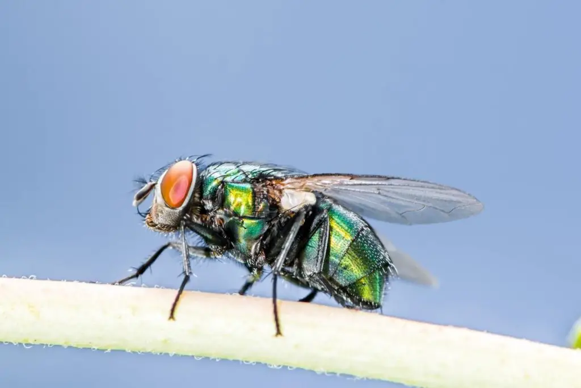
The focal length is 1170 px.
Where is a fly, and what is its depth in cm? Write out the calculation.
Pixel: (295, 225)
Edge pixels: (141, 213), (481, 211)
Size in the image = √((481 - 141)² + (213 - 211)²) = 340 px
Real size ≈ 1.1 cm
Distance from the camera = focal length · real size / size in the image = 1170 · 1.1 / 340 = 3.8 cm
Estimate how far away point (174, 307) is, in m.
0.029
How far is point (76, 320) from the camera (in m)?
0.029
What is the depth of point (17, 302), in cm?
2.9
